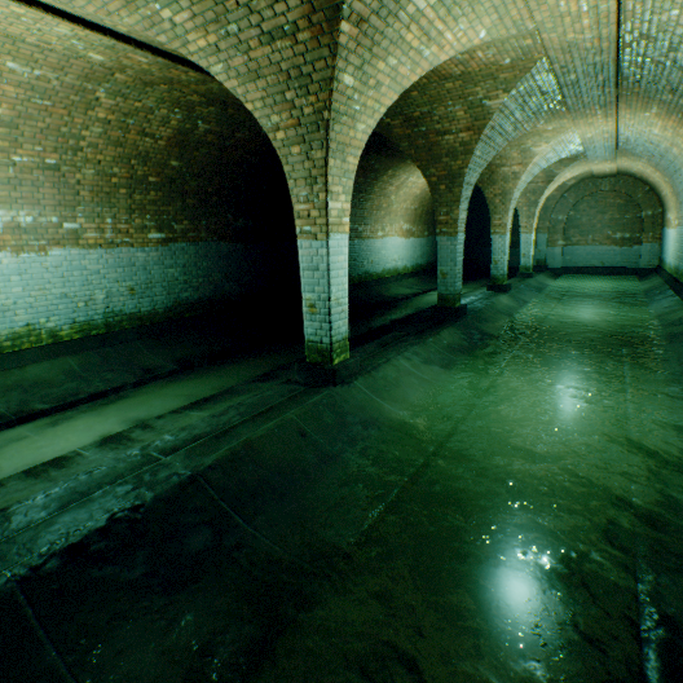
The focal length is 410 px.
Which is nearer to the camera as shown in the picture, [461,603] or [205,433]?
[461,603]

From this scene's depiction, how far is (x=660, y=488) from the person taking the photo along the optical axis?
11.9 feet

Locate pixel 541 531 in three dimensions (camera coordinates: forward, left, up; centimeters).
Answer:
(336, -155, -146)

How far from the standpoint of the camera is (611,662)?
2.37 meters

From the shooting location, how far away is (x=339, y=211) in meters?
4.99

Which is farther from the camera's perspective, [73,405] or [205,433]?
[73,405]

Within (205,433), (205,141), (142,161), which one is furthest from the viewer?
(205,141)

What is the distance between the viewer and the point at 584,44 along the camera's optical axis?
539cm

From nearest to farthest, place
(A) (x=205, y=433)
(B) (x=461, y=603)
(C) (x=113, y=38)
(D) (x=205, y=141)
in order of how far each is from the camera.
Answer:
1. (B) (x=461, y=603)
2. (A) (x=205, y=433)
3. (C) (x=113, y=38)
4. (D) (x=205, y=141)

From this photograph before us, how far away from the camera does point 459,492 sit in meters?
3.87

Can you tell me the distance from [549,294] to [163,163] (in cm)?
1313

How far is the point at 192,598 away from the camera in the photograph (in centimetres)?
258

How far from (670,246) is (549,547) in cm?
1681

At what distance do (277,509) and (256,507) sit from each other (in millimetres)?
164

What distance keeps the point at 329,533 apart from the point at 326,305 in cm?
271

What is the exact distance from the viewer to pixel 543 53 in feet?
19.3

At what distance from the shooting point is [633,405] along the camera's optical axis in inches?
210

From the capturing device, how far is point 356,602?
9.04ft

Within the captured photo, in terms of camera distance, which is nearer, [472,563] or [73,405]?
[472,563]

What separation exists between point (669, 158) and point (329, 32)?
39.2ft

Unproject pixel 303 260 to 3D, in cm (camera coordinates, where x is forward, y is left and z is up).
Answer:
(516, 49, 104)

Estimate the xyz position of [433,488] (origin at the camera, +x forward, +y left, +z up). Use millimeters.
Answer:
(3933, -844, -1336)

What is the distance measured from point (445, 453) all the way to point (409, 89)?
6150 millimetres
